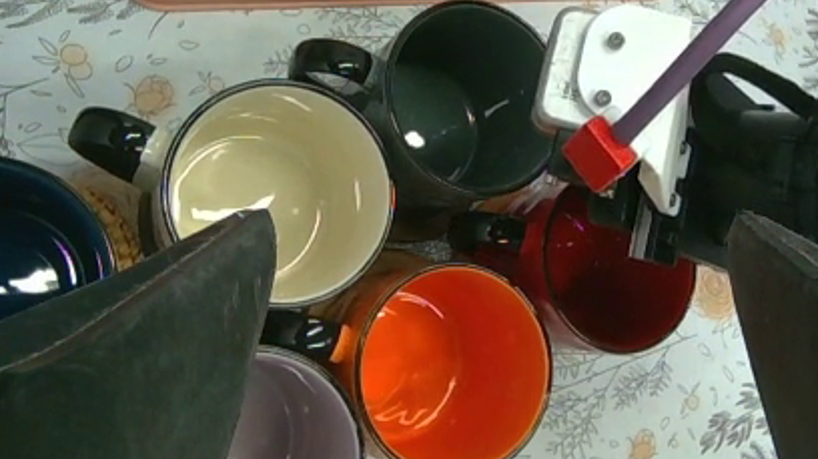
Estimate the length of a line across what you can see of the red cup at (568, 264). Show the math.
True span: about 10.5 cm
Edge pixels: (495, 214), (668, 333)
Span in pixels = sqrt((668 - 495)^2 + (333 - 214)^2) = 210 px
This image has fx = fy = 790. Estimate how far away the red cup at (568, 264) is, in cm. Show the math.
Depth = focal length * true span / span in pixels = 790 * 10.5 / 210 = 39.5 cm
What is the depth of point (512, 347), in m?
0.36
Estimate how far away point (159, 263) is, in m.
0.11
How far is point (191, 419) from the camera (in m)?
0.11
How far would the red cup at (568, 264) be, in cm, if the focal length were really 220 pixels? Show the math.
Depth = focal length * true span / span in pixels = 220 * 10.5 / 210 = 11.0 cm
